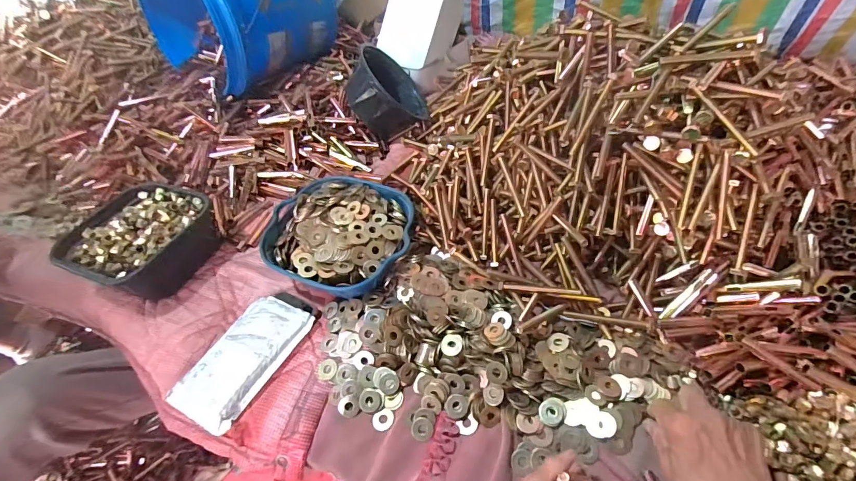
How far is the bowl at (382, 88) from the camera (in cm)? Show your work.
Edge pixels: (361, 49), (427, 120)
Real span ~ 18.2 cm
Span in pixels = sqrt((427 - 361)**2 + (120 - 49)**2) = 97 px
Focal length ~ 400 px
Depth = focal length * real span / span in pixels = 400 * 18.2 / 97 = 75.1 cm
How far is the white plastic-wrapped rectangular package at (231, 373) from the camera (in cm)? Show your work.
Edge pixels: (294, 295), (190, 421)
Real span ~ 20.4 cm
Span in pixels = sqrt((294 - 190)**2 + (421 - 295)**2) = 163 px
Depth = focal length * real span / span in pixels = 400 * 20.4 / 163 = 50.1 cm
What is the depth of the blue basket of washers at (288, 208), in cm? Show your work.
Edge pixels: (259, 239), (410, 238)
Real span ~ 21.7 cm
Span in pixels = sqrt((410 - 259)**2 + (239 - 238)**2) = 151 px
Depth = focal length * real span / span in pixels = 400 * 21.7 / 151 = 57.5 cm
